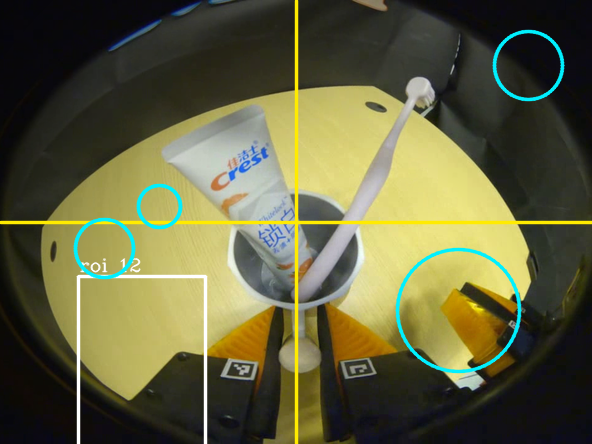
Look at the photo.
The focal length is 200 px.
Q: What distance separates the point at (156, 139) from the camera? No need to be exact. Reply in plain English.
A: The point at (156, 139) is at a depth of 323mm.
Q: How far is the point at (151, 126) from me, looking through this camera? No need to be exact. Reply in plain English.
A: From the lens, the point at (151, 126) is about 322mm away.
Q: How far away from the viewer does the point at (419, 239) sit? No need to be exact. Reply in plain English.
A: The depth of the point at (419, 239) is 234mm.
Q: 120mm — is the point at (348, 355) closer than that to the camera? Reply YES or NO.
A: YES
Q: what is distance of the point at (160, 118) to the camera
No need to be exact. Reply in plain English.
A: The point at (160, 118) sits 320mm from the camera.
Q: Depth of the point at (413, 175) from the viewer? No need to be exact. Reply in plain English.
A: In this image, the depth of the point at (413, 175) is roughly 293mm.
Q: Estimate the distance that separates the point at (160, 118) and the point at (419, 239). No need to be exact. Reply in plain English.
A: distance from the point at (160, 118) to the point at (419, 239) is roughly 586mm
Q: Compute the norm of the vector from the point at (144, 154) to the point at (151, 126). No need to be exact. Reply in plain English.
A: The segment joining the point at (144, 154) and the point at (151, 126) has a length of 103mm.
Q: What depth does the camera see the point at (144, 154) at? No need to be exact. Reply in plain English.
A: The distance from the camera to the point at (144, 154) comes out to 301mm.
